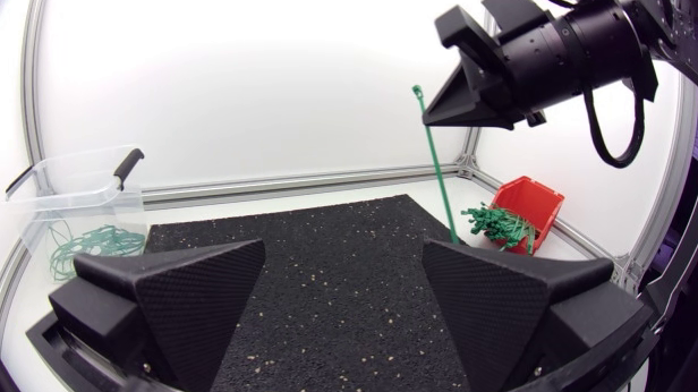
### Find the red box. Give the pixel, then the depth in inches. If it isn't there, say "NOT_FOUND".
column 535, row 197, 22.2 inches

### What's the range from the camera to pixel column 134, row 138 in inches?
around 16.0 inches

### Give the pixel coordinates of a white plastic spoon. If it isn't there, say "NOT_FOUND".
NOT_FOUND

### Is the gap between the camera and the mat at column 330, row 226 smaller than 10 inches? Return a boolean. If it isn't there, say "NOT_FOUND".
false

